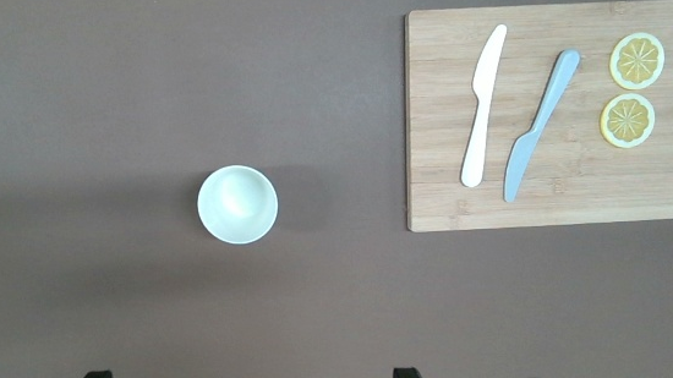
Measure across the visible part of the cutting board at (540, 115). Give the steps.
Physical span ≈ 23.6 cm
Edges: (536, 6), (545, 223)
Span in pixels = √((545 − 536)² + (223 − 6)²) = 217 px
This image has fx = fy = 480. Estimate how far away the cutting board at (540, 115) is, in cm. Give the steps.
Distance = focal length × physical span ÷ span in pixels = 480 × 23.6 ÷ 217 = 52.2 cm
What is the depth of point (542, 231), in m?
0.547
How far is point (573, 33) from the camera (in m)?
0.502
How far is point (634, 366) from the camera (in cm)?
57.4
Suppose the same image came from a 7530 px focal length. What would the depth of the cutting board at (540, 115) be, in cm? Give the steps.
Distance = focal length × physical span ÷ span in pixels = 7530 × 23.6 ÷ 217 = 818.9 cm
